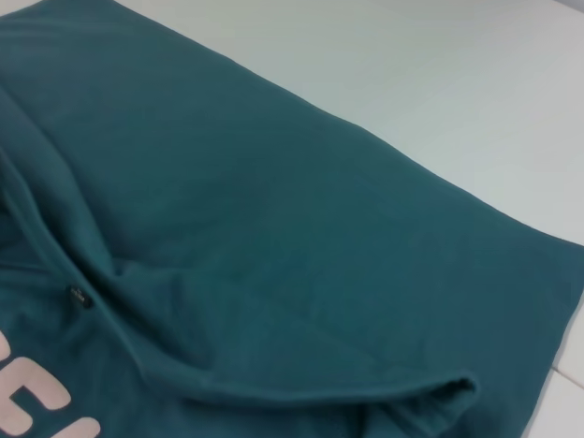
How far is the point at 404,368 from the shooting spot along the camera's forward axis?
12.60 inches

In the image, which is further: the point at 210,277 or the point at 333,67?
the point at 333,67

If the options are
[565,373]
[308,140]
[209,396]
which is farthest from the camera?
[308,140]

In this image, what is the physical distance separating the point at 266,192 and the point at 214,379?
16.7 cm

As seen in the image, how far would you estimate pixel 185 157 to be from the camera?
1.378 feet

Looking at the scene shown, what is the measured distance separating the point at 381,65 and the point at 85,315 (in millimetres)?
374

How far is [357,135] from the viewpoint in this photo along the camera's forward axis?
47.3cm

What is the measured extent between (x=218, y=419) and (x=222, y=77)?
314 millimetres

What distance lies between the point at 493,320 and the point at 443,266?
48 millimetres

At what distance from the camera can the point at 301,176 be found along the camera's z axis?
42.5cm

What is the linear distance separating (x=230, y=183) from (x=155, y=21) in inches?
9.20

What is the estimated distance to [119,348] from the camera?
30.4 cm

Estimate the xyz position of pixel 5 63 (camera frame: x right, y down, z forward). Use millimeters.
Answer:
(-233, -127, 468)

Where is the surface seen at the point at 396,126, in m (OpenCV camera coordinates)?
(0.090, -0.079, 0.487)

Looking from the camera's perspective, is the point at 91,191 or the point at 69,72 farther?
the point at 69,72

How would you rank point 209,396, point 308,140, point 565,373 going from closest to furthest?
point 209,396 → point 565,373 → point 308,140

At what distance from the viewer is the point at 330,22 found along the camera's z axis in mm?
600

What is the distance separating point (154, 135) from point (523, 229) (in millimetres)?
284

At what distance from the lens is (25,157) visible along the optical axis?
39.1 centimetres

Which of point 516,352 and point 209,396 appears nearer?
point 209,396

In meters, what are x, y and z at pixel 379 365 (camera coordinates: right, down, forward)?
(0.049, 0.082, 0.319)

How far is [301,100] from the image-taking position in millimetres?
496

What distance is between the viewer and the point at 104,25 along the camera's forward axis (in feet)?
1.74
